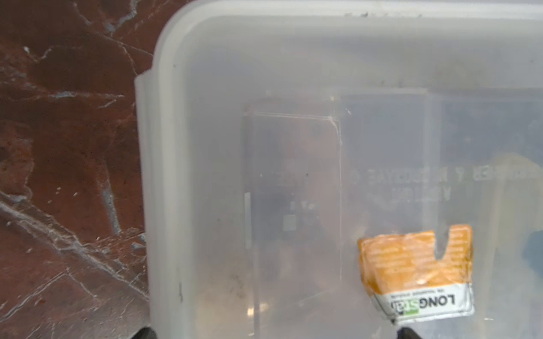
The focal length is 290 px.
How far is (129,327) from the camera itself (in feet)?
0.518

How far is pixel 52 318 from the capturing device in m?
0.140

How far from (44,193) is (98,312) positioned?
0.062 meters

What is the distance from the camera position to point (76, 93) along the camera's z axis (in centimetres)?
14.5

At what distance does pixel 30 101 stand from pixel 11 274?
0.245ft

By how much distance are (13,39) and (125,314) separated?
135mm

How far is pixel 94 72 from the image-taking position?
14.9cm

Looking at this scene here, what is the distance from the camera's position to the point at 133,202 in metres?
0.159

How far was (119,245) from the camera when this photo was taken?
0.510 ft

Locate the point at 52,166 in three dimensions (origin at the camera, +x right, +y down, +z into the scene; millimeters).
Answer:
(-104, -1, 140)

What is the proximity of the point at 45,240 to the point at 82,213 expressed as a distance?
0.061 ft

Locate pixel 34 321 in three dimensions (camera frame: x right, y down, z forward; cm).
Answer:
(-11.2, 6.7, 13.6)

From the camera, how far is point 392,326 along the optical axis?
15.3 centimetres

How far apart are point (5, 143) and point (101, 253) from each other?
2.47 inches

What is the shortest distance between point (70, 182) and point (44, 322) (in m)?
0.064

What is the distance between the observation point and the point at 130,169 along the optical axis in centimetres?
15.8

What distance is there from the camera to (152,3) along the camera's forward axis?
0.162 m

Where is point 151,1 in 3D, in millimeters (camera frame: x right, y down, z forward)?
(-65, -85, 162)
